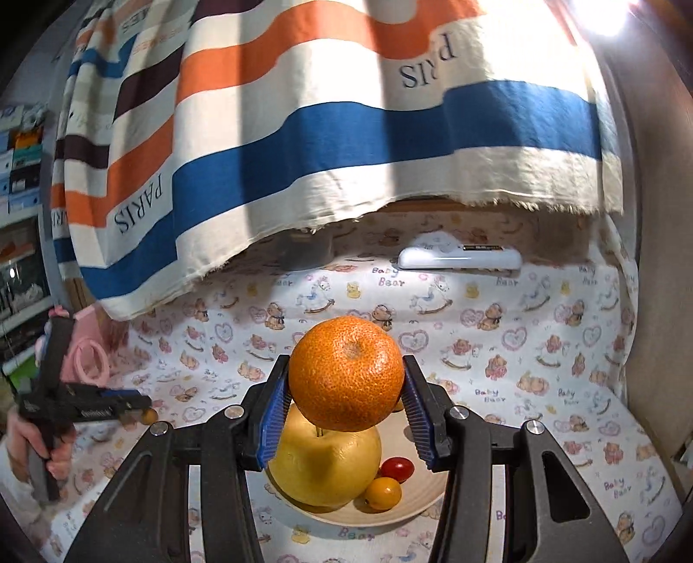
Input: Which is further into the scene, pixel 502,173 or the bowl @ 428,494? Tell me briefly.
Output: Looks like pixel 502,173.
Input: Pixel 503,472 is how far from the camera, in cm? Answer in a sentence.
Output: Pixel 503,472 sits about 16.5 cm away.
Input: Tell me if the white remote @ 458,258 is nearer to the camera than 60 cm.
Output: Yes.
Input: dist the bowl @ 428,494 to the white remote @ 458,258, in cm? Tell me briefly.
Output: approx 22.7 cm
